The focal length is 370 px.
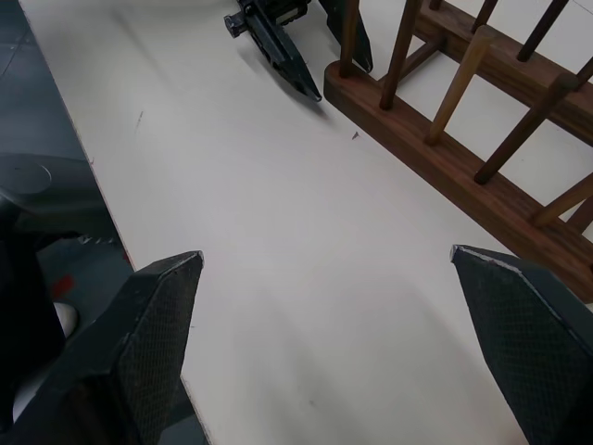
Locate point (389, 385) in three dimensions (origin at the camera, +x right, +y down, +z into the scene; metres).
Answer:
(0.048, 0.080, 0.181)

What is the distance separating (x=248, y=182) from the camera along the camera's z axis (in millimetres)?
235

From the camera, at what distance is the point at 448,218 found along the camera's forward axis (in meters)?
0.220

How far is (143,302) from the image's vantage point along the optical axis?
68 millimetres

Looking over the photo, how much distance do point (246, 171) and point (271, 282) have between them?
0.253 feet

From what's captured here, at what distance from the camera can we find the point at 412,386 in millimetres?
179

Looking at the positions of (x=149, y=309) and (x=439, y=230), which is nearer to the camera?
(x=149, y=309)

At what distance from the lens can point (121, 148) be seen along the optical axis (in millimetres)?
254

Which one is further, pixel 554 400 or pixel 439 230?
pixel 439 230

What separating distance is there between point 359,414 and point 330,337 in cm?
3.8

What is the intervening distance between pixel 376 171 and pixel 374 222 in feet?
0.117

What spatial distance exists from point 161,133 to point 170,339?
0.688ft

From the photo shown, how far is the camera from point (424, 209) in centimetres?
22.2

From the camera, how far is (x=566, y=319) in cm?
6.3

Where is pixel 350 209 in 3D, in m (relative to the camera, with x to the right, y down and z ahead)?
(0.036, -0.008, 0.224)

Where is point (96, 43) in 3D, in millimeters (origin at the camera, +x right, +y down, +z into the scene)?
(-161, -148, 299)

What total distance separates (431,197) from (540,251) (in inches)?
2.55

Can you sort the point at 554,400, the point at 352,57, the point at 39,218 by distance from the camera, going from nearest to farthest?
1. the point at 554,400
2. the point at 352,57
3. the point at 39,218

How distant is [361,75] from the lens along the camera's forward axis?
0.844 ft

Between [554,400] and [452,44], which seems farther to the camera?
[452,44]

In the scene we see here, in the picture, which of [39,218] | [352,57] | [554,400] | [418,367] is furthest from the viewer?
[39,218]

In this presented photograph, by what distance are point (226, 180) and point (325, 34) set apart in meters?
0.155

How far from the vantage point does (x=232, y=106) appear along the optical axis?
0.858 ft
